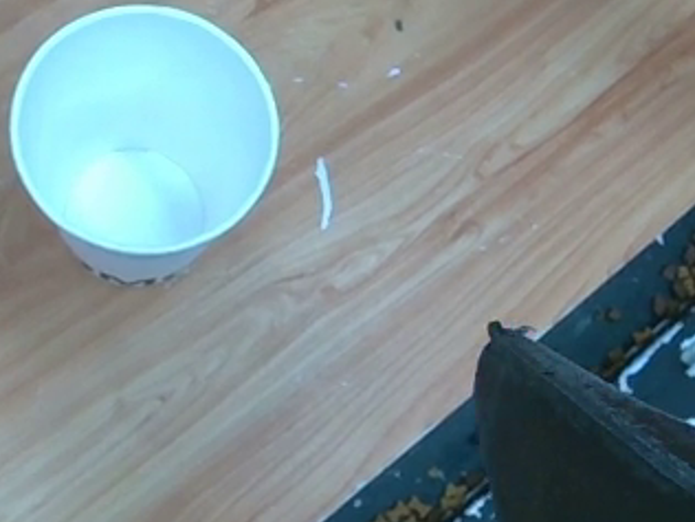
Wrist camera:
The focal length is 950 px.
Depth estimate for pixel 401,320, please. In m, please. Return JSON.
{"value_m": 0.431}
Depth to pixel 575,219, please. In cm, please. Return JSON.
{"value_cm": 46.5}
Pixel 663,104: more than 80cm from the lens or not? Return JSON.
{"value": false}
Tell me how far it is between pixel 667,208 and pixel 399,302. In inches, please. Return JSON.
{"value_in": 5.7}
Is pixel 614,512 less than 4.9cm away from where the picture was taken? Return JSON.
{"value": false}
